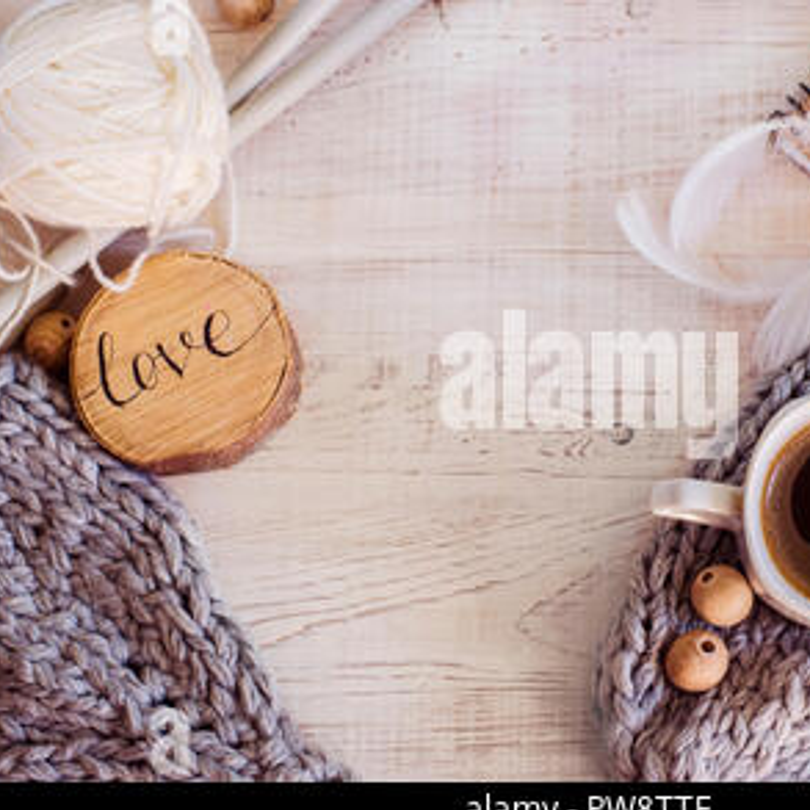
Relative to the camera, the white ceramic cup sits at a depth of 25.9 inches.
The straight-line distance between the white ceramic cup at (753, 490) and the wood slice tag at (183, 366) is 8.4 inches.
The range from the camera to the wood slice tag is 27.8 inches.
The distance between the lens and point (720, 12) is 29.3 inches.
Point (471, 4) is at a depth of 29.3 inches.
